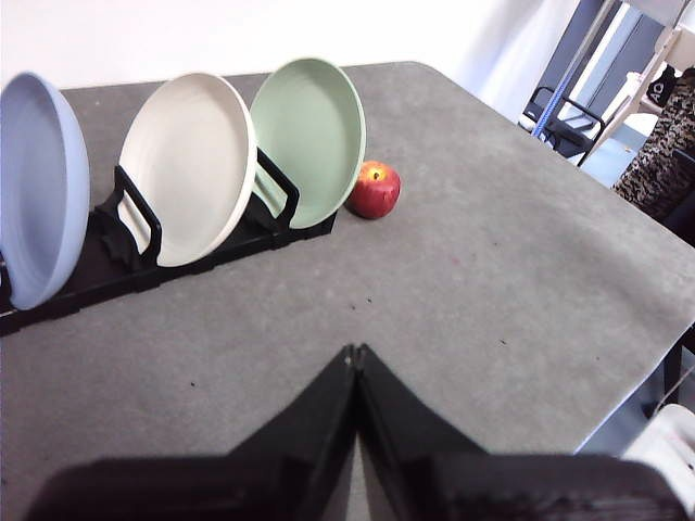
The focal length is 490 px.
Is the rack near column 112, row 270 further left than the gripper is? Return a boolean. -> True
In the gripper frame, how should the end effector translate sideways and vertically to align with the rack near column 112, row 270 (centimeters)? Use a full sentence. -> In the tool frame, pointing the fingers straight at the rack near column 112, row 270 calls for a shift of 24.5 cm left and 11.2 cm down.
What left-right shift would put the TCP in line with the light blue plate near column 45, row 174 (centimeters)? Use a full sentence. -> Seen from the wrist camera, the light blue plate near column 45, row 174 is offset from the fingertips by 27.5 cm left.
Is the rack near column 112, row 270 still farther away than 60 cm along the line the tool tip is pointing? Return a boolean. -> False
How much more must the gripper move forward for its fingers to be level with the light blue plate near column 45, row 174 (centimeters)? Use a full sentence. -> The light blue plate near column 45, row 174 lies ahead of the gripper tips, along the gripper axis, by 32.3 cm.
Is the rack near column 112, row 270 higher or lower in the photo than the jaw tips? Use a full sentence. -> The rack near column 112, row 270 is higher in the photo.
